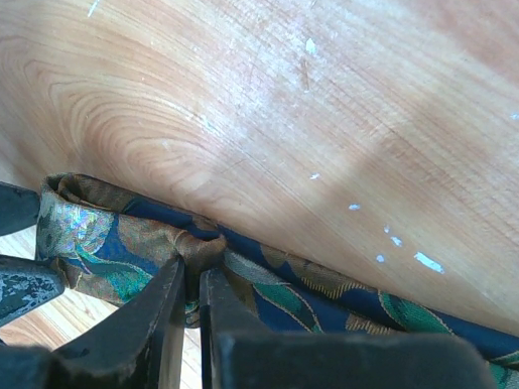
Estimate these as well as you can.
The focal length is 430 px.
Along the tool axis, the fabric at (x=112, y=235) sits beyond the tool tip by 0.8 centimetres.
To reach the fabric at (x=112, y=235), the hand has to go left.
